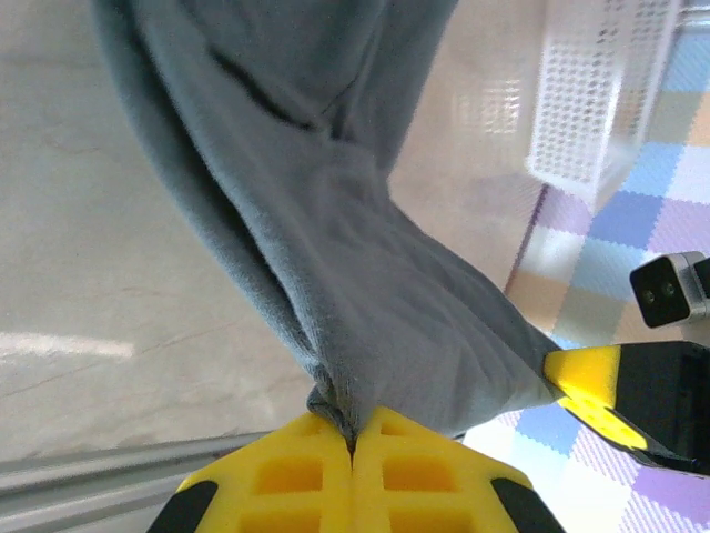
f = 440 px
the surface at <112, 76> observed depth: 18.9 cm
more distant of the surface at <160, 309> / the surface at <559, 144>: the surface at <559, 144>
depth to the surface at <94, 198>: 20.2 cm
